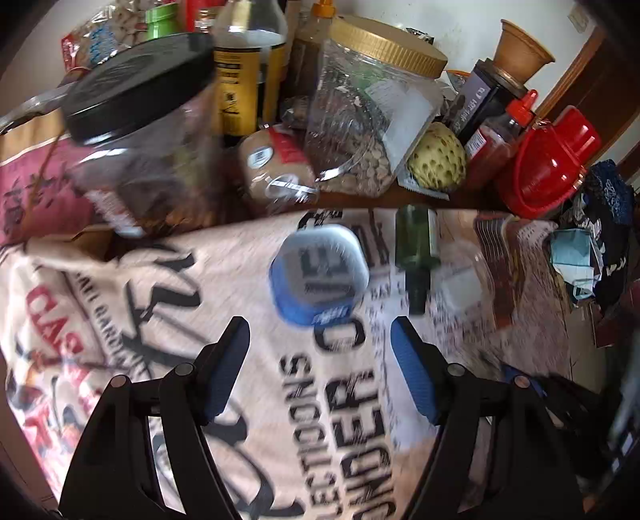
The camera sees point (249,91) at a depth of 16.5 cm.
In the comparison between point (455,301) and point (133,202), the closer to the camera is point (133,202).
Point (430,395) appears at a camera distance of 6.6 cm.
